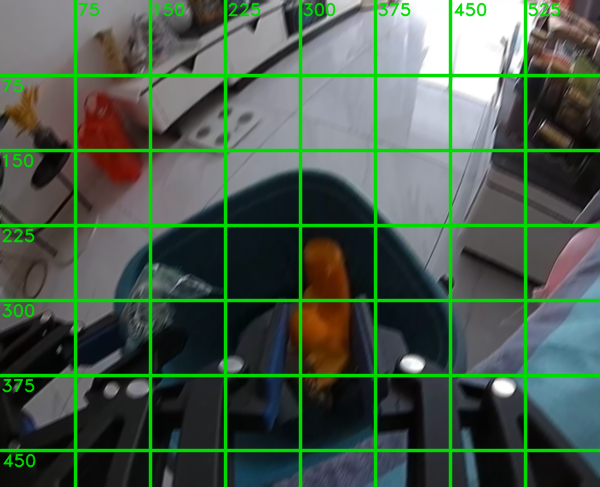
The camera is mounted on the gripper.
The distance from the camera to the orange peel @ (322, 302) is 12 cm.
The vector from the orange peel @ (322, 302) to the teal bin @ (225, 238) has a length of 14 cm.
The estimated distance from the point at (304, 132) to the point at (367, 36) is 118 cm.
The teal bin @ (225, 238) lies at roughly 24 cm from the camera.
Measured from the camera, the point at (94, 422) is 5 cm away.
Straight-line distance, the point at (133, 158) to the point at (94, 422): 147 cm.
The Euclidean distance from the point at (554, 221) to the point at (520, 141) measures 21 cm.
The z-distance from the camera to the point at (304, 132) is 126 cm.
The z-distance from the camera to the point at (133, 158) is 125 cm.
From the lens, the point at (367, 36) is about 176 cm away.
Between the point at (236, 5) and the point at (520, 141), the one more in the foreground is the point at (520, 141).
